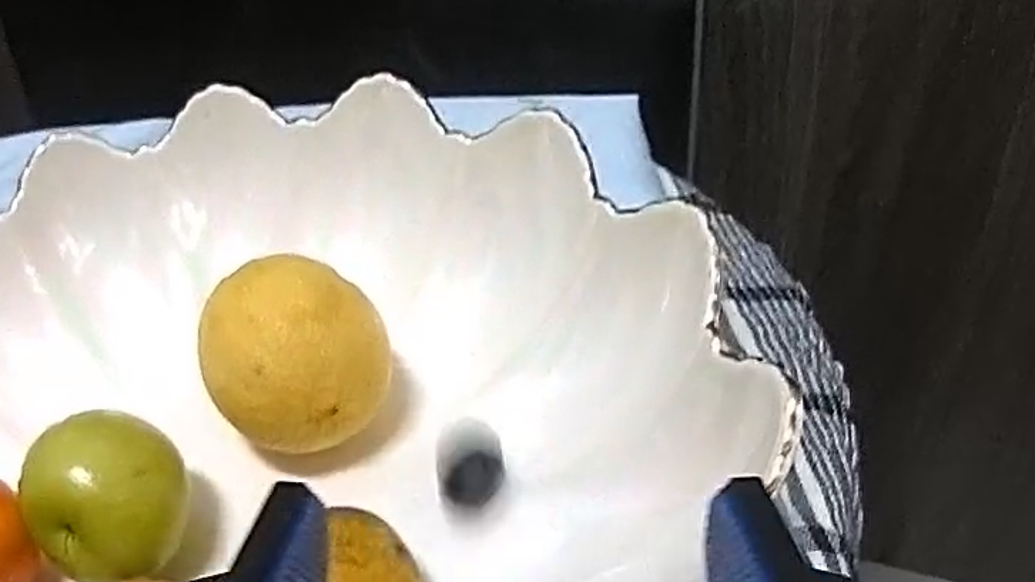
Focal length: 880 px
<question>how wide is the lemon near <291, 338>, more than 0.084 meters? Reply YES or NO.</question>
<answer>NO</answer>
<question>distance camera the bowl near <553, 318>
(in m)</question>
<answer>0.252 meters</answer>
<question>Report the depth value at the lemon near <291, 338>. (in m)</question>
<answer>0.221 meters</answer>
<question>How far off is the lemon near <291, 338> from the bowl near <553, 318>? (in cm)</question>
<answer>7.5 centimeters</answer>
